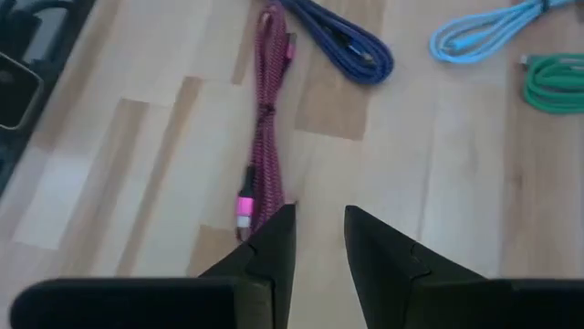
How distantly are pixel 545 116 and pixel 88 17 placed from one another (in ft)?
1.100

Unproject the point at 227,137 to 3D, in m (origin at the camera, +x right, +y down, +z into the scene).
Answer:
(-0.042, -0.019, 0.195)

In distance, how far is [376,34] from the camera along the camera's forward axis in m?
0.216

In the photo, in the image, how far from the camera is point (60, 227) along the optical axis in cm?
18.6

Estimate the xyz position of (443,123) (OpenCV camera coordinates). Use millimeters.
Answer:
(97, -28, 192)

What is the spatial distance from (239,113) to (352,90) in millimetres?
79

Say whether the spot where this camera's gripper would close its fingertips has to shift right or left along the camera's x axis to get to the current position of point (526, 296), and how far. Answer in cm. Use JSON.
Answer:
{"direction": "right", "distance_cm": 1.8}

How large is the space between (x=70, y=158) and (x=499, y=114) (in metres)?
0.280

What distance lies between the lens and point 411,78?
20.4 centimetres

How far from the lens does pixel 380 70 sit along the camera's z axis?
0.650ft

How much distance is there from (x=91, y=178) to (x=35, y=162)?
0.047m

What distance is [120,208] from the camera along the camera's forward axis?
0.602 feet

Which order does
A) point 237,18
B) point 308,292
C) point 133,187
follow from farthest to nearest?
point 237,18
point 133,187
point 308,292

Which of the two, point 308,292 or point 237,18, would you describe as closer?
point 308,292

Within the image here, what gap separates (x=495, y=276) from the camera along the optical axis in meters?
0.164

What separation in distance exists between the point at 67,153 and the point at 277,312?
7.92 inches

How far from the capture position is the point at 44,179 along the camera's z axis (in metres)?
0.195

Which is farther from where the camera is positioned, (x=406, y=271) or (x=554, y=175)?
(x=554, y=175)

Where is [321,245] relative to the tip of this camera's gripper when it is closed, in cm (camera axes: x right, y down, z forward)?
(0.7, 2.7, 6.6)

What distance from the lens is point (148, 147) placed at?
19.4 centimetres

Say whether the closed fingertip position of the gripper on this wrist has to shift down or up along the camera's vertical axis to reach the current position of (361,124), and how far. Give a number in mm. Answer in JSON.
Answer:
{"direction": "up", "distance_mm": 46}

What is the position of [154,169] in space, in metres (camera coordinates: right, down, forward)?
(-0.087, 0.002, 0.188)

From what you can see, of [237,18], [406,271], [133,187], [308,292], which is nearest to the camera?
[406,271]

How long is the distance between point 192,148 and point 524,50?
231mm

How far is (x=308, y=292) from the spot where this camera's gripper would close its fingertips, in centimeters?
7.4

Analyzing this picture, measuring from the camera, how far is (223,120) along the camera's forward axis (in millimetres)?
201

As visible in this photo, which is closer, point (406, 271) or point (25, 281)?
point (406, 271)
